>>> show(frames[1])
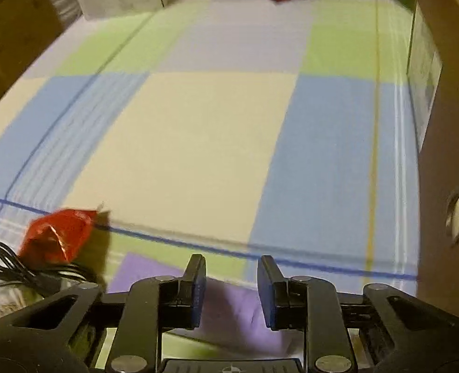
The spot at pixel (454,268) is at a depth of 4.5 in.
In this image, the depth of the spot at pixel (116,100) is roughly 12.3 in.
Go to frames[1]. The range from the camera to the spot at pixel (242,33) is 13.8 in.
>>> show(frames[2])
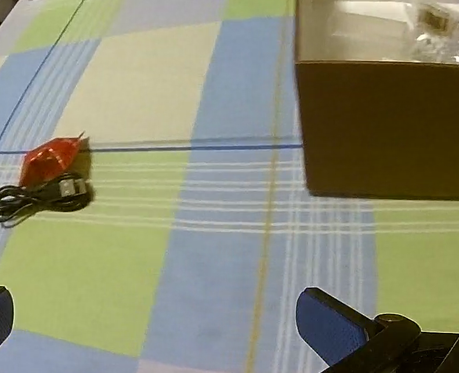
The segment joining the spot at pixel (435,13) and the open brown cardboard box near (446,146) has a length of 7.5 in.
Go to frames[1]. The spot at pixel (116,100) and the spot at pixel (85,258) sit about 6.4 in from each other.
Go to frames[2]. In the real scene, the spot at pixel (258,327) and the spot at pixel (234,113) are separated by 7.3 in, point to point.
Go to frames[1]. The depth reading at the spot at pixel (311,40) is 12.8 in.
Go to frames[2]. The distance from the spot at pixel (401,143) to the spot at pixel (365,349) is 7.5 in.
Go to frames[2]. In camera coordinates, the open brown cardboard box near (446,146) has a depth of 9.4 in.
